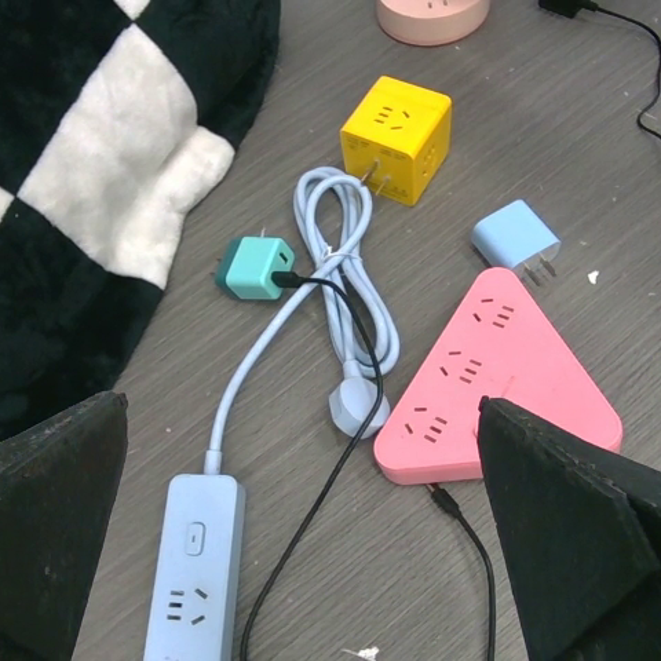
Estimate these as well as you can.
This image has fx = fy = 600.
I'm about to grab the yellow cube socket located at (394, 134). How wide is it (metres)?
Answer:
~0.074 m
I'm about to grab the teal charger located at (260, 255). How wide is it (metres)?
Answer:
~0.052 m
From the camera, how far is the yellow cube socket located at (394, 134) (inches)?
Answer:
~16.0 in
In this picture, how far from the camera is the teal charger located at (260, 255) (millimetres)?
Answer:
~415 mm
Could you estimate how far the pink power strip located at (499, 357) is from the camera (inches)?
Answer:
~13.9 in
